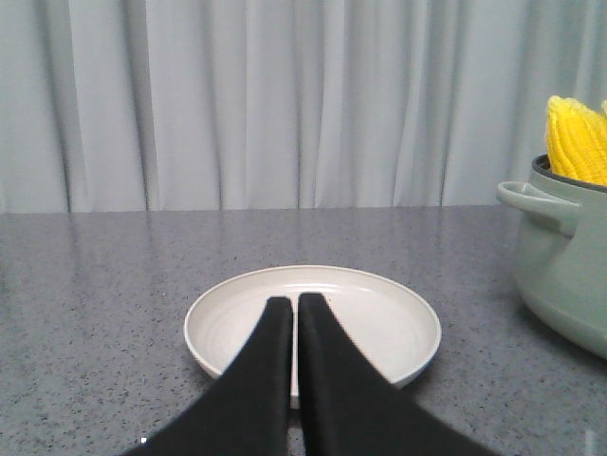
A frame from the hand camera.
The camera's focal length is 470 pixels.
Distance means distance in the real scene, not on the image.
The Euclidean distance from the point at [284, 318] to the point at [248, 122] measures 0.656m.
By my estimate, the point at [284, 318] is 0.102m from the camera.
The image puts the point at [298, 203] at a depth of 0.784m.
